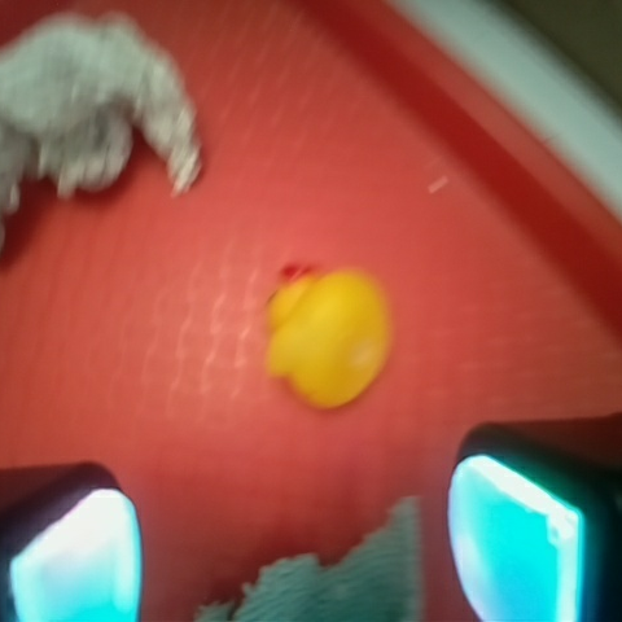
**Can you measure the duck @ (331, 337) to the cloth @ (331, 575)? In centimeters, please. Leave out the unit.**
5.9

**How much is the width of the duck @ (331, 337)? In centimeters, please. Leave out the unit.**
3.0

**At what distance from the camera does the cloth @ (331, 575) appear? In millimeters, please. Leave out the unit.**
102

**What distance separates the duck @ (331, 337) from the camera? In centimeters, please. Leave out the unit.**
9.5

